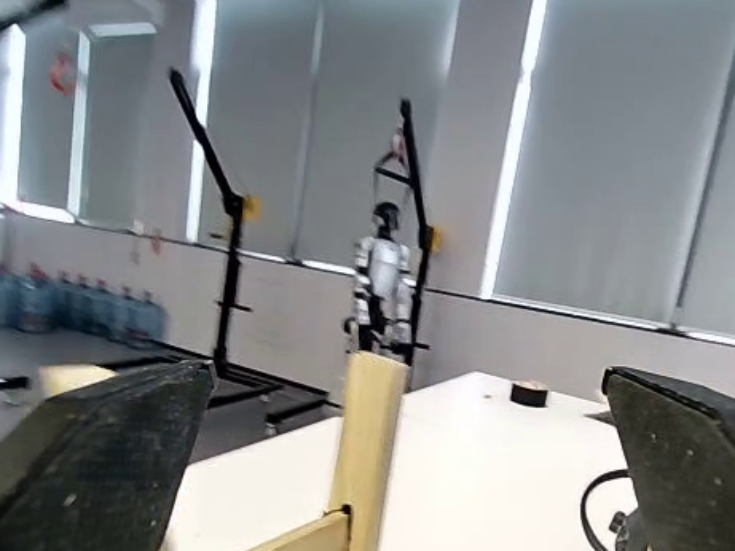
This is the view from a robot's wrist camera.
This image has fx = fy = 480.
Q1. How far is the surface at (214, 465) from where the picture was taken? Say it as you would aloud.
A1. sixty-three centimetres

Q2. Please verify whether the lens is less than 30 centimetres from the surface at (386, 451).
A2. yes

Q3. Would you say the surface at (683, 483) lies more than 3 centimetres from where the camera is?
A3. yes

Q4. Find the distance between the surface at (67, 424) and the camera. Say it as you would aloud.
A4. six centimetres

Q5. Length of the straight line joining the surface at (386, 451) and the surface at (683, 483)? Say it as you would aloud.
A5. sixteen centimetres

